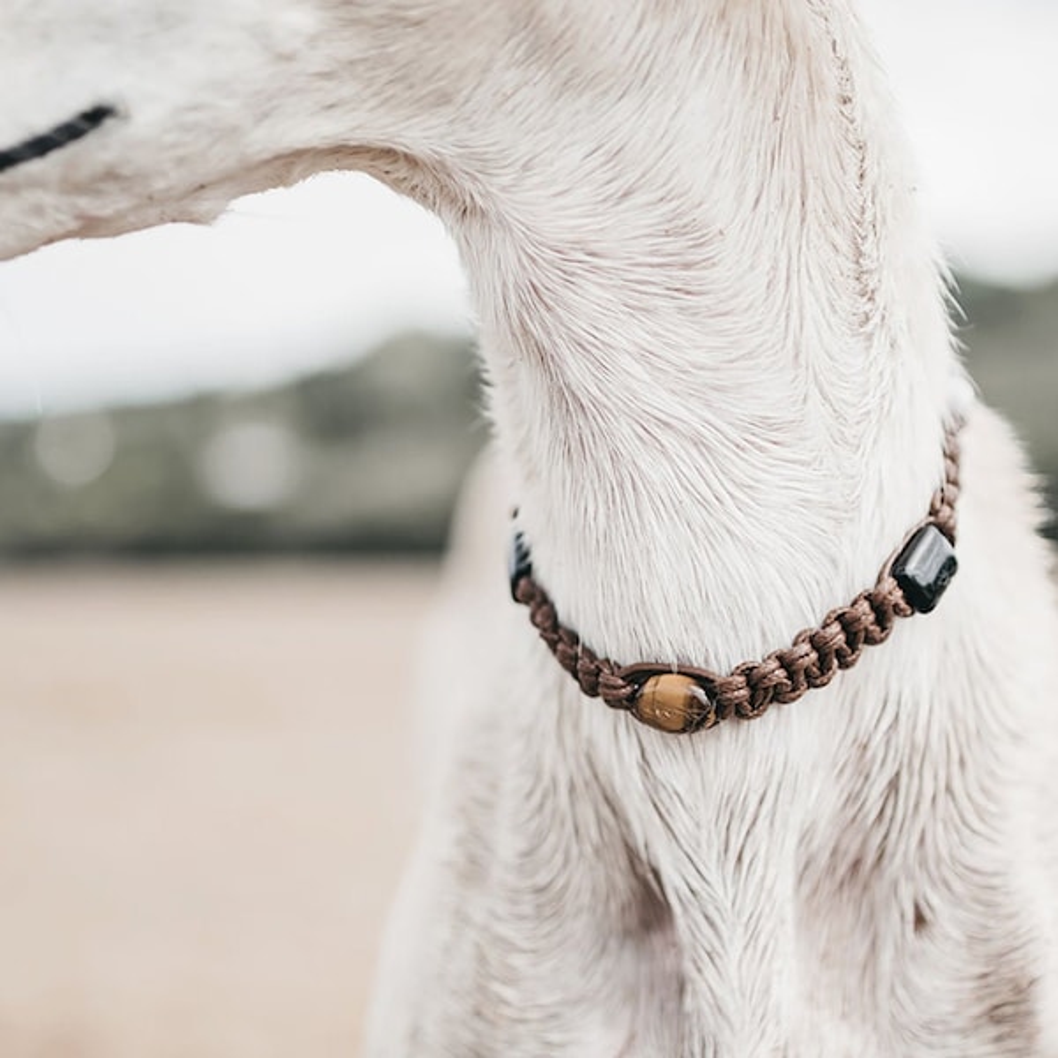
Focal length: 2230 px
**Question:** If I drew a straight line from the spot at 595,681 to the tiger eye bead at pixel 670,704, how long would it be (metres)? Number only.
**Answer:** 0.023

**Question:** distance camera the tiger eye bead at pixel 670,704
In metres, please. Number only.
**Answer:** 0.488

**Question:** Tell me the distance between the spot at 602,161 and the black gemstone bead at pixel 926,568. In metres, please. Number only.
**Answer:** 0.119

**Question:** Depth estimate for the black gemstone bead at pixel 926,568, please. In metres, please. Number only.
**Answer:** 0.503

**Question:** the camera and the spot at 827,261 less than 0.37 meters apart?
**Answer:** no

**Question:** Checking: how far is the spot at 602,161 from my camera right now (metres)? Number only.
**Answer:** 0.469

